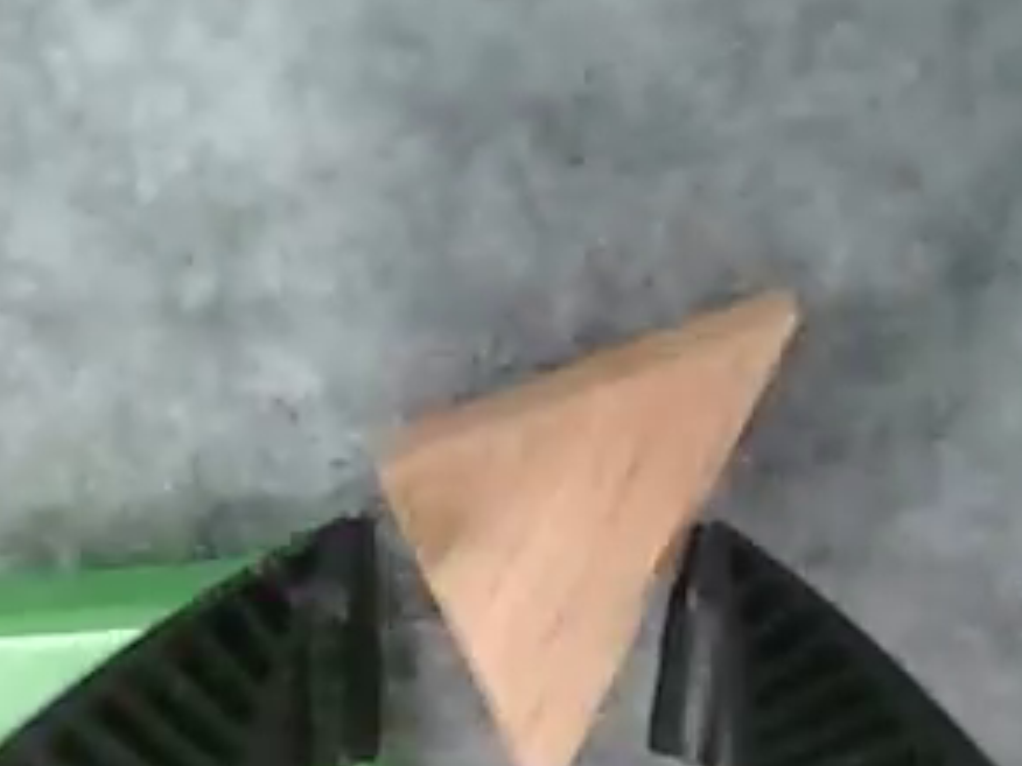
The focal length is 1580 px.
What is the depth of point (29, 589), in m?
0.134
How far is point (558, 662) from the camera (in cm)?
12.7
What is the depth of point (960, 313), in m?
0.123
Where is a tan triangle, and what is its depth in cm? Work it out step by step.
Location: (547, 494)
Opposite edges: (419, 423), (668, 551)
Apparent size = sqrt((668 - 419)^2 + (551 - 423)^2) = 280 px
Real size: about 2.2 cm
Distance = focal length * real size / apparent size = 1580 * 2.2 / 280 = 12.4 cm
